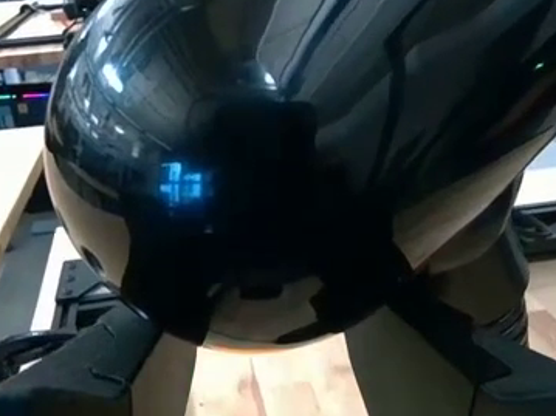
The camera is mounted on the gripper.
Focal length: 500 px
[INFO] the shade seen at <243, 175> distance from the spot at pixel <68, 306> (millimeters): 406
[INFO] farther item, the shade seen at <243, 175> vs the spot at pixel <531, 325>: spot at pixel <531, 325>
[INFO] dist the spot at pixel <251, 201> to the spot at pixel <22, 8> (millimeters): 2563
[INFO] which nearer the spot at pixel <265, 186> or the spot at pixel <22, 8>: spot at pixel <265, 186>
[INFO] range to the spot at pixel <116, 135> (millimeters): 69
[INFO] measured depth of the spot at pixel <372, 85> (millimeters): 69
[INFO] the spot at pixel <251, 201> distance from lens (millimeters): 68
